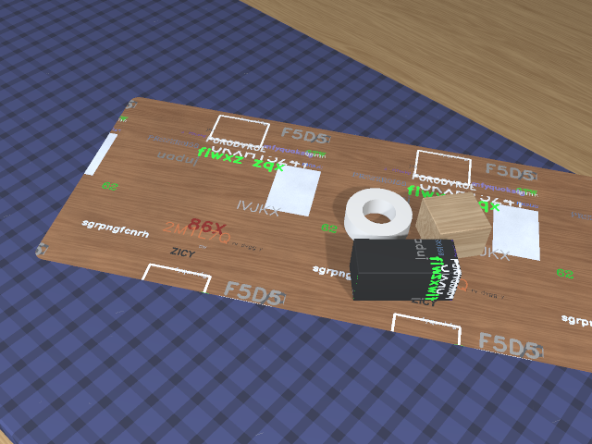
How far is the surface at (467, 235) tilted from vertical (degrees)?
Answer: 1°
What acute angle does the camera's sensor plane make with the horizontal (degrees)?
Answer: 43°
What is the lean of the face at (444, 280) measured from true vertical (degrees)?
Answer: 0°
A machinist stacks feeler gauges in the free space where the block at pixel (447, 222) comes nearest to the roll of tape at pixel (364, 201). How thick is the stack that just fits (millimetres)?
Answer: 6 millimetres
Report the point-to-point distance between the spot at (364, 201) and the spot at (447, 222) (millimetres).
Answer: 84 millimetres
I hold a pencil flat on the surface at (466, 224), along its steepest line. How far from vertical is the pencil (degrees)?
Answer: 90°
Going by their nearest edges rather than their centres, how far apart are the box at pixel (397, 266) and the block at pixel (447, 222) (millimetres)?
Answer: 5 millimetres
